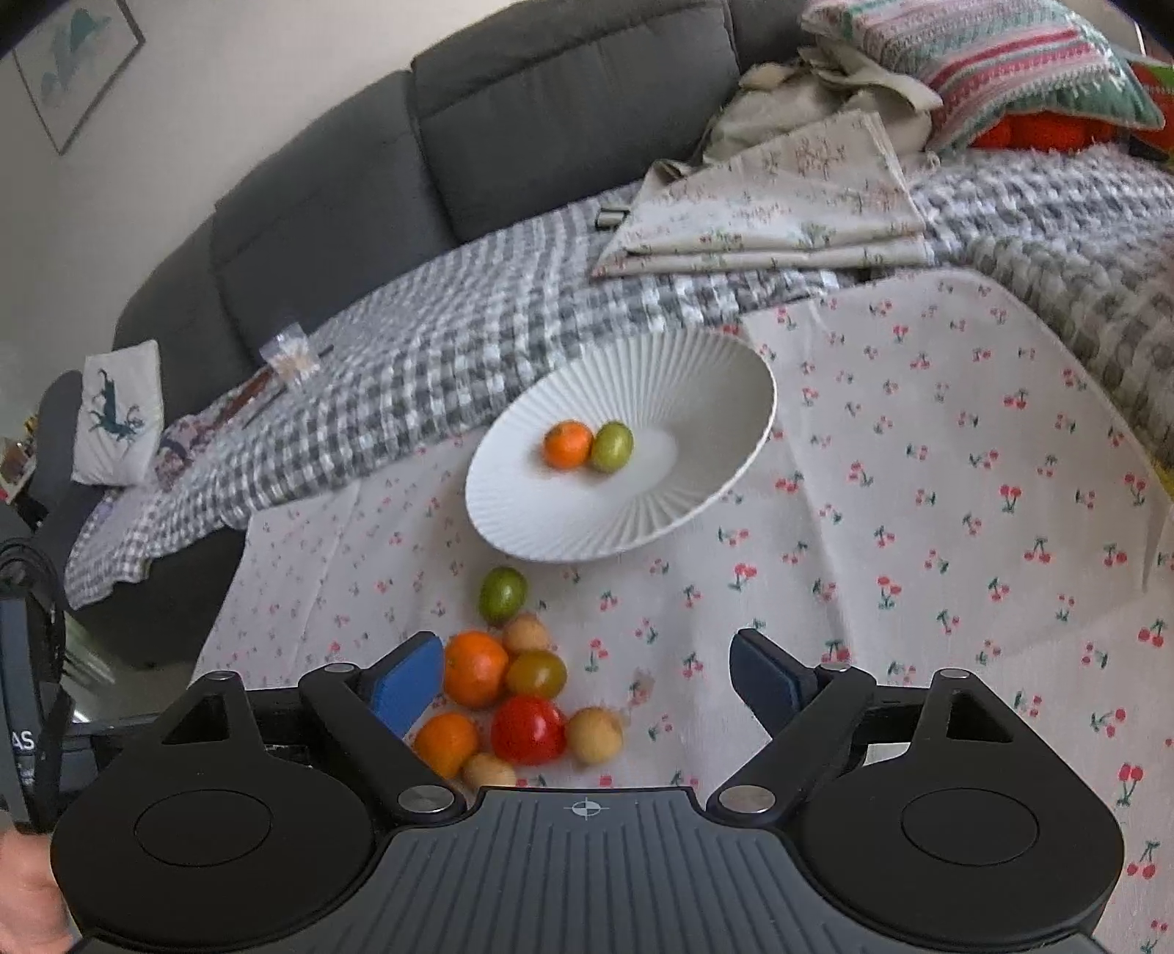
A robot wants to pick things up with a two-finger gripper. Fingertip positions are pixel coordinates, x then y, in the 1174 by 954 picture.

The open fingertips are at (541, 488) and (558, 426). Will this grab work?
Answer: No

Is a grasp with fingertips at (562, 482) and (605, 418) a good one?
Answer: Yes

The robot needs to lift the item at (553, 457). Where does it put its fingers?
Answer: [[577, 481], [588, 419]]

